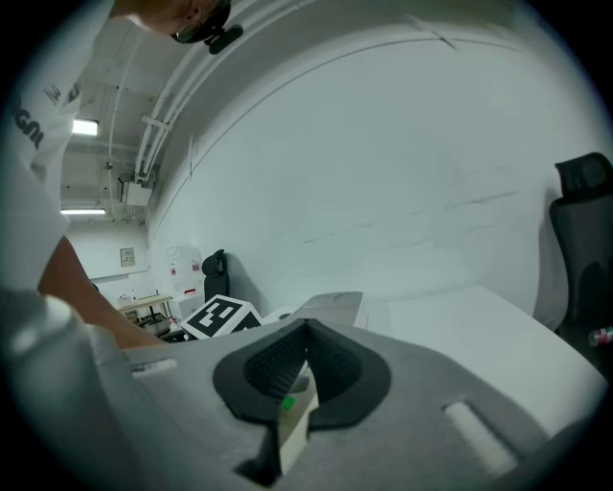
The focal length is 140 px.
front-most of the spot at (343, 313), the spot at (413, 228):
the spot at (343, 313)
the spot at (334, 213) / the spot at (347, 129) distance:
0.401 m
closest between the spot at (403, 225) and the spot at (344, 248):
the spot at (403, 225)
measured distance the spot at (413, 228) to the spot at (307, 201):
0.455 m
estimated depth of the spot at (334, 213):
0.602 m
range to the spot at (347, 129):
0.545 m
